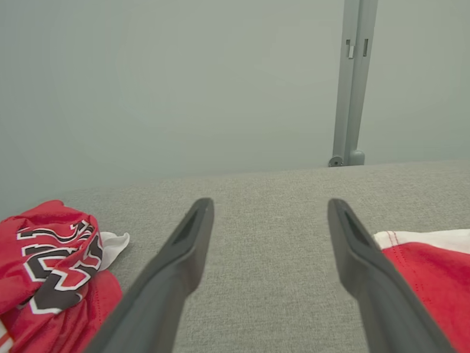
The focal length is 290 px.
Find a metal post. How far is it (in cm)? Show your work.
Pixel: (353, 77)
Opposite edges: (338, 76), (367, 79)
Size in the image = sqrt((367 - 338)^2 + (79 - 76)^2) = 29 px
Actual size: about 6.7 cm
Depth = focal length * actual size / size in the image = 290 * 6.7 / 29 = 67.0 cm
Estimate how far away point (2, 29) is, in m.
0.525
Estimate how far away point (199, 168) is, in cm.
71.3
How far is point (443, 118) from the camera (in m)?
0.705
